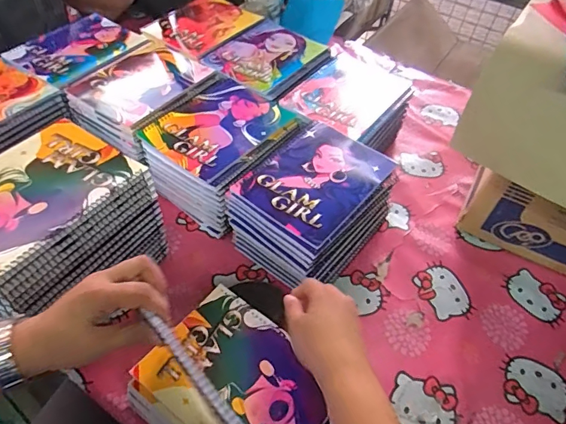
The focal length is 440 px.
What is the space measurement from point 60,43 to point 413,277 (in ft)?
2.378

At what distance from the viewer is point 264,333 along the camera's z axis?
528 mm

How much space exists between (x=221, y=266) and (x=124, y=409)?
220mm

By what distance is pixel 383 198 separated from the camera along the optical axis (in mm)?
637

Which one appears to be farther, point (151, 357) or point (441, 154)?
point (441, 154)

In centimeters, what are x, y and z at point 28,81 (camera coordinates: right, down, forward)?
(-40.8, -21.0, 71.0)

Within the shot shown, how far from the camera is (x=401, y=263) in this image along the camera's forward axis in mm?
668

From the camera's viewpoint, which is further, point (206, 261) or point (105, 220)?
point (206, 261)

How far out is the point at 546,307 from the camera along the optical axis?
63.0 cm

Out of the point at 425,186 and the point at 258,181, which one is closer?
the point at 258,181

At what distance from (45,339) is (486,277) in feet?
1.904

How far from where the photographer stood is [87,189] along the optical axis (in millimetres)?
498

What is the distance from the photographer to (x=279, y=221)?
1.838ft

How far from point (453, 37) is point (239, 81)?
4.134 feet

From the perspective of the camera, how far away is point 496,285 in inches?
25.64

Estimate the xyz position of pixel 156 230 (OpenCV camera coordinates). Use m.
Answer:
(-0.170, 0.025, 0.596)

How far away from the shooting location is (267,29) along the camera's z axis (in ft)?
2.824

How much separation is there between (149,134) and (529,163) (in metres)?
0.510

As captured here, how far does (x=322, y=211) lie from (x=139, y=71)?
0.404 metres

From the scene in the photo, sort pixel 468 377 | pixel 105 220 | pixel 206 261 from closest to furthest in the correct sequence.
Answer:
pixel 105 220
pixel 468 377
pixel 206 261

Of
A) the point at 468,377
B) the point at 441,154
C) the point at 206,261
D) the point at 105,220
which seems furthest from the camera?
the point at 441,154

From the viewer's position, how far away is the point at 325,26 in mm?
1062

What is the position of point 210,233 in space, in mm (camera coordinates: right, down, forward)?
(-113, 33, 686)
